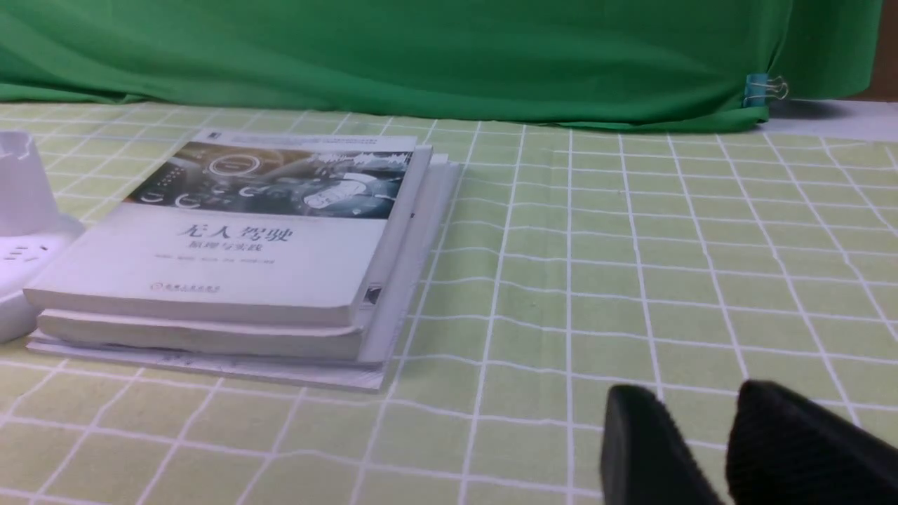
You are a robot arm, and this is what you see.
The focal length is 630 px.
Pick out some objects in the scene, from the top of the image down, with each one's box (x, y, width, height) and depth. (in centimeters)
green cloth: [0, 0, 792, 131]; 62.2 cm
green cloth: [771, 0, 112, 100]; 61.8 cm
binder clip: [742, 74, 47, 34]; 61.6 cm
white book: [25, 130, 406, 197]; 41.7 cm
white plastic device: [0, 131, 84, 211]; 42.7 cm
white book: [38, 154, 410, 209]; 38.9 cm
white book: [27, 163, 433, 229]; 34.1 cm

